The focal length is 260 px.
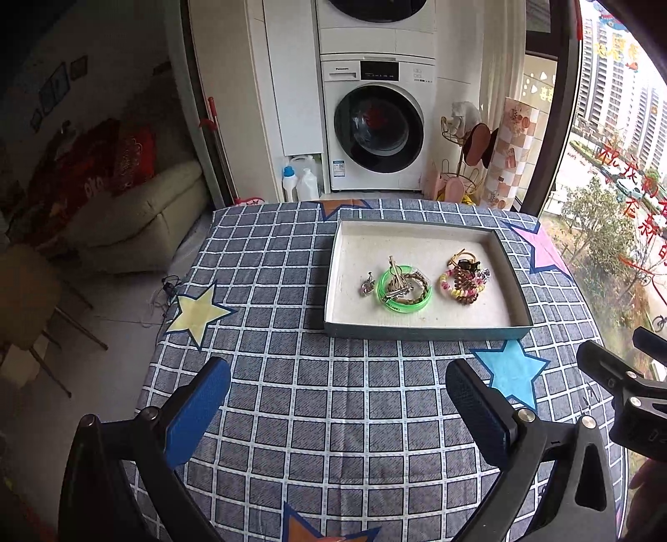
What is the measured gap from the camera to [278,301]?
374 mm

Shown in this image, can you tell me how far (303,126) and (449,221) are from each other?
1155 millimetres

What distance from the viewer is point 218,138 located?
92.9 centimetres

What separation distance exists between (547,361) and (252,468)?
419 mm

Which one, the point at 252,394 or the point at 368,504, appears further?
the point at 252,394

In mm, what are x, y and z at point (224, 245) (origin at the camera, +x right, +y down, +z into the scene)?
(-219, -78, 466)

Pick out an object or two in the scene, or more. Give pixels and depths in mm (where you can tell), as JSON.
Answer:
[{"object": "table", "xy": [292, 416], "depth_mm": 266}, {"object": "small silver charm", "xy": [366, 287], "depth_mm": 370}, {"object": "shallow white tray", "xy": [425, 326]}, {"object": "washing machine", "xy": [377, 125], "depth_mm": 1115}, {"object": "green bangle", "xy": [405, 302]}]

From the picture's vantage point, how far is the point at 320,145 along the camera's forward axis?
133.6cm

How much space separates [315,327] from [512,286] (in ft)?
1.027

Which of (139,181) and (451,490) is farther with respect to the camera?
(139,181)

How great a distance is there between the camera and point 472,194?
1.373 m

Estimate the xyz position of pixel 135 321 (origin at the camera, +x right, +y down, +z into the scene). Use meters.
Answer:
(-1.033, 0.185, 1.021)

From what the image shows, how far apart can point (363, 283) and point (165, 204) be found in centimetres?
99.9

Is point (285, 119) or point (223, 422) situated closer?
point (223, 422)

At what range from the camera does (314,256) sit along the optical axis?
0.430 metres

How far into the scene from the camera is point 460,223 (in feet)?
1.547

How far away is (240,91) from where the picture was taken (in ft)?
2.656

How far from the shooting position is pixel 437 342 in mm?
316
